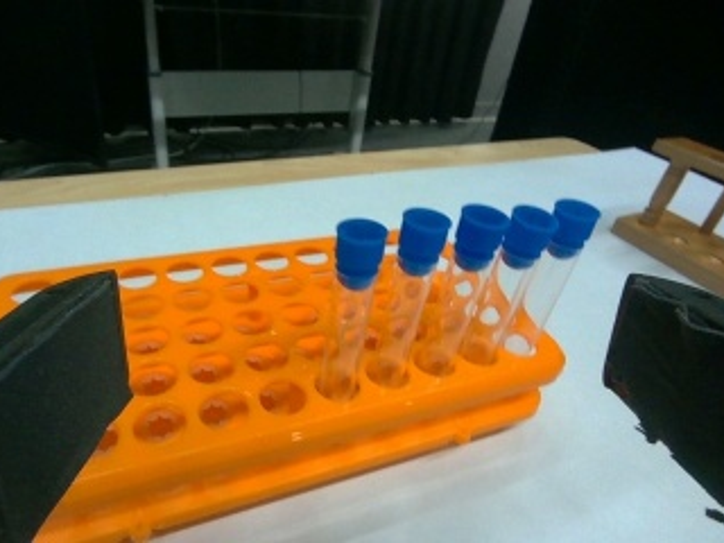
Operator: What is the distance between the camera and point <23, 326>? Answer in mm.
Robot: About 62 mm from the camera.
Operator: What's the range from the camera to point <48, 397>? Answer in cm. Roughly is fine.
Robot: Maybe 6 cm.
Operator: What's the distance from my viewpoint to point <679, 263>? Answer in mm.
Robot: I'd estimate 412 mm.
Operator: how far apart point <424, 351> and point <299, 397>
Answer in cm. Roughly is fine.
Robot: Estimated: 6 cm.
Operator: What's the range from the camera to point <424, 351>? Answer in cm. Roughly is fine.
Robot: Close to 21 cm.
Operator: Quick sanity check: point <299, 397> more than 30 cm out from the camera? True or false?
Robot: False
